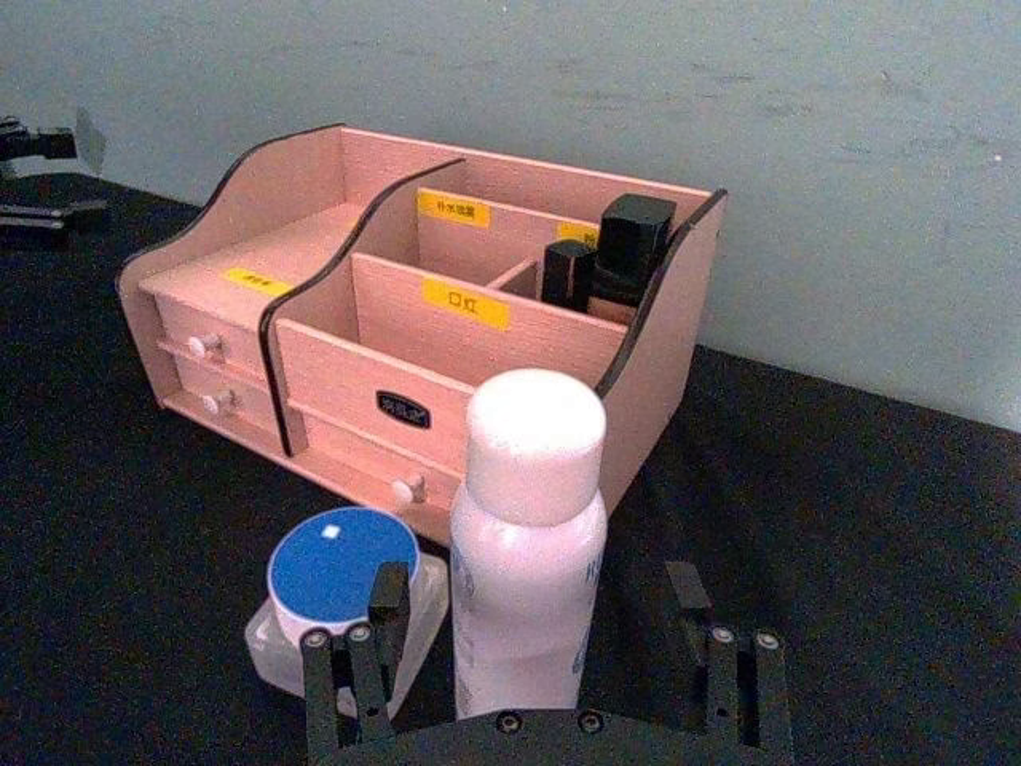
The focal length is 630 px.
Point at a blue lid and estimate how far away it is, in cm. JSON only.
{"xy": [324, 565], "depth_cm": 22.5}
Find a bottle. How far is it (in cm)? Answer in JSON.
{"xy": [530, 514], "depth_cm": 15.3}
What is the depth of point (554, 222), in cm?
33.3
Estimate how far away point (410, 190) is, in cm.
36.4
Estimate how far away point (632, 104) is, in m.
0.43
